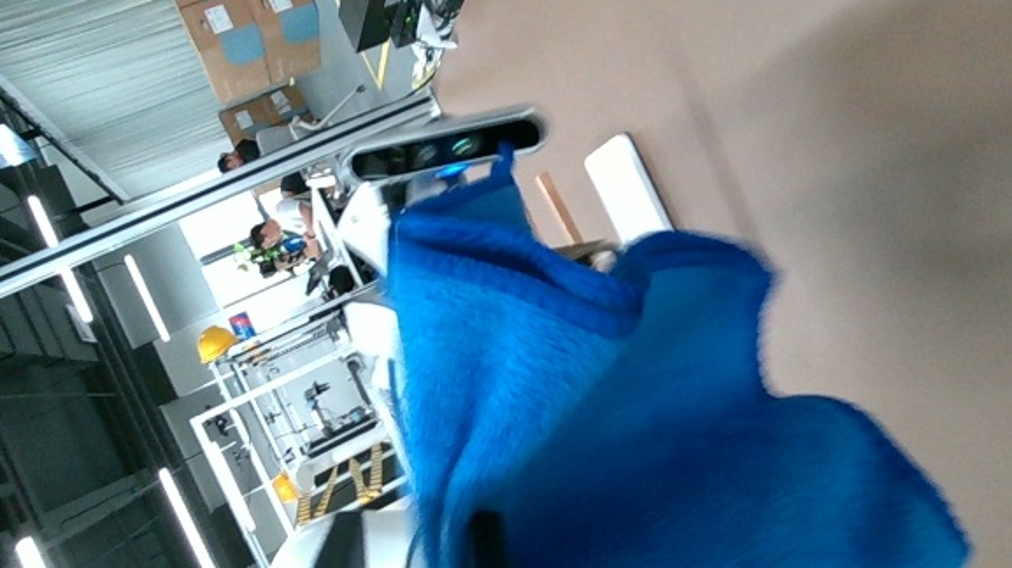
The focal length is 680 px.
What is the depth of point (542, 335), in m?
0.161
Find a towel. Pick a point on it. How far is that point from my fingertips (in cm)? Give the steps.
Where the fingertips would meet: pixel (414, 549), depth ≈ 16.4 cm
Towel: pixel (591, 405), depth ≈ 17.3 cm
Forward = object depth - fingertip depth = 17.3 - 16.4 = 0.9 cm
Right of the fingertips ≈ 4.5 cm
Down from the fingertips ≈ -3.3 cm
Total distance = √(forward² + right² + down²) = √(0.9² + 4.5² + (-3.3)²) = 5.7 cm
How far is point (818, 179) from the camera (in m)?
0.556
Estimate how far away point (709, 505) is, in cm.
16.9
